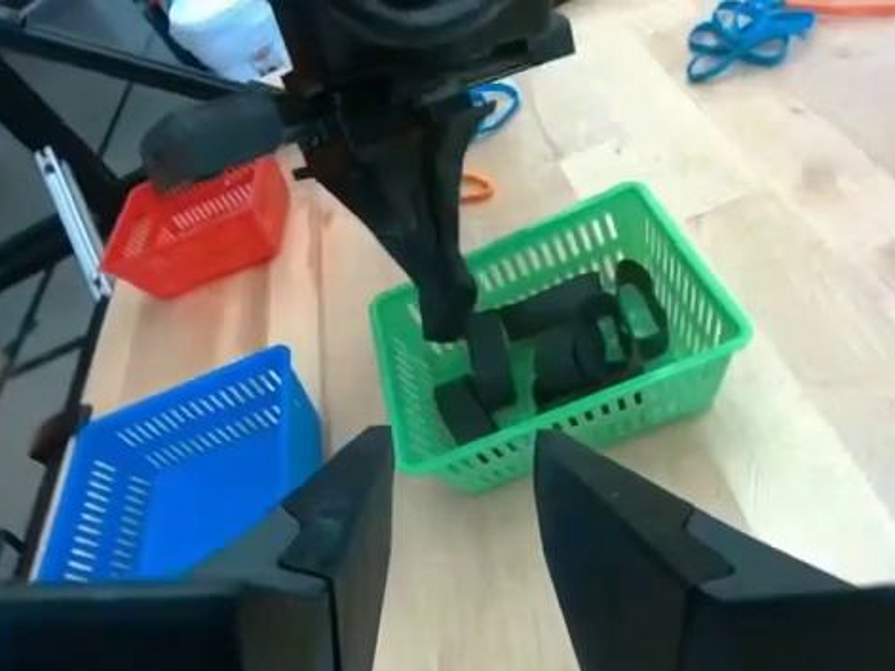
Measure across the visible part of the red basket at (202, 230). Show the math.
Physical size ≈ 15.6 cm
Opposite edges: (107, 250), (286, 212)
Size in pixels = √((286 - 107)² + (250 - 212)²) = 183 px
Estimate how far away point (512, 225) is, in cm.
40.7
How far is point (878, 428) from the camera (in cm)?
24.6
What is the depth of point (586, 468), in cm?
8.8
